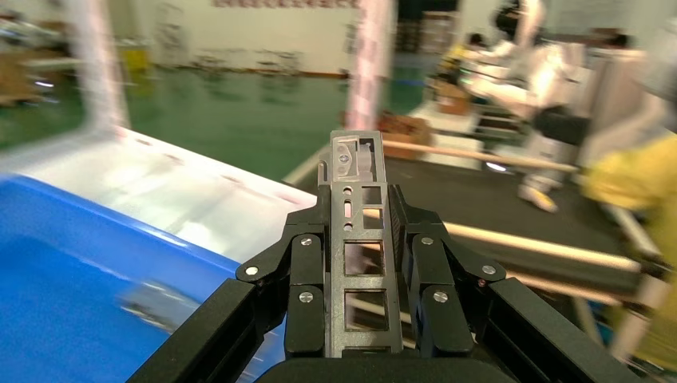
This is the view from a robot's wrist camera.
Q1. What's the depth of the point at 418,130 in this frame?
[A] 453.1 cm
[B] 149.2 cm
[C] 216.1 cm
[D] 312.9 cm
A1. B

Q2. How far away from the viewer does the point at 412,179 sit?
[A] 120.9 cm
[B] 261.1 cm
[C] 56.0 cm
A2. A

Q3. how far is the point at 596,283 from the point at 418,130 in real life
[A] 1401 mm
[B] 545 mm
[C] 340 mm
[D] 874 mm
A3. D

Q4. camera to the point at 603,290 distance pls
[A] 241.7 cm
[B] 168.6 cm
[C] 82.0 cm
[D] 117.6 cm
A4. C

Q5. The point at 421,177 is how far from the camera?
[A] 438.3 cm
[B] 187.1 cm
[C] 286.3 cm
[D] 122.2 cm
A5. D

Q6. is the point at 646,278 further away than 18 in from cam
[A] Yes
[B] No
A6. A

